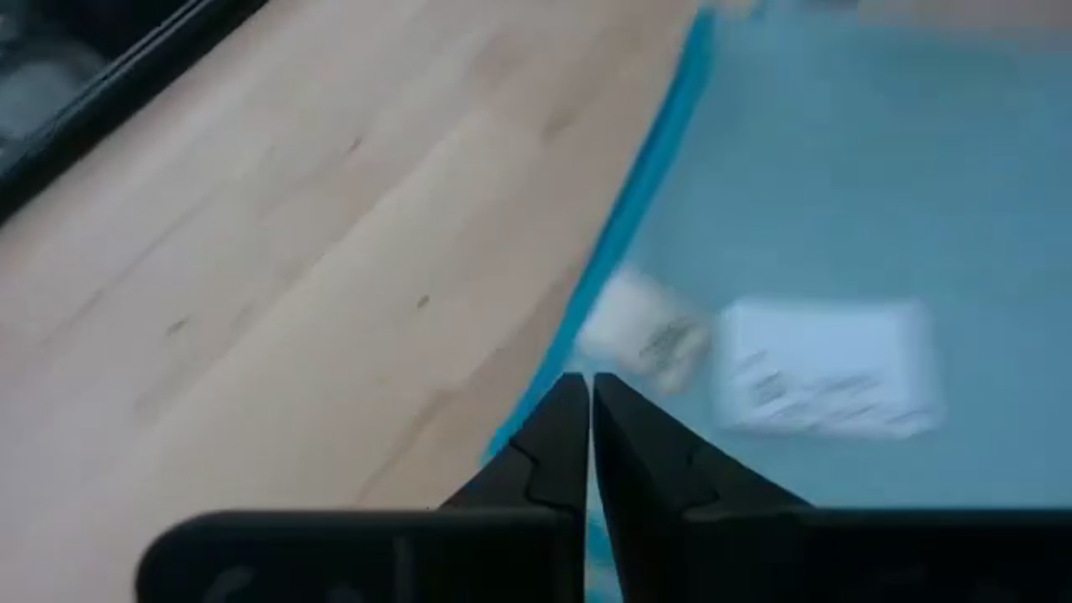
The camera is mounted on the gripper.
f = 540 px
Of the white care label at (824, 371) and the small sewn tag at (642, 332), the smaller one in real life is the small sewn tag.
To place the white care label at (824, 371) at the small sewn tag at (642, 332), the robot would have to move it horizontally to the left in the image.
